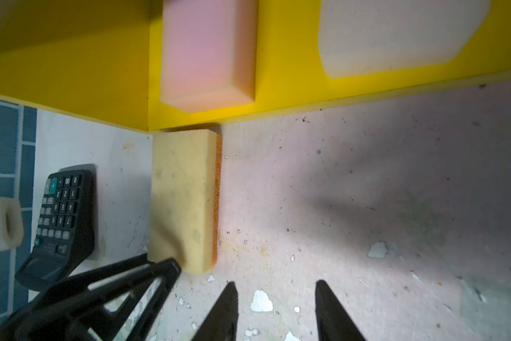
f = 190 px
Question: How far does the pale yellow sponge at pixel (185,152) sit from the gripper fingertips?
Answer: about 128 millimeters

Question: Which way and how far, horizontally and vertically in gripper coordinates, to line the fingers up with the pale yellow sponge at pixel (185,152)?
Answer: 74 millimeters to the left; 32 millimeters up

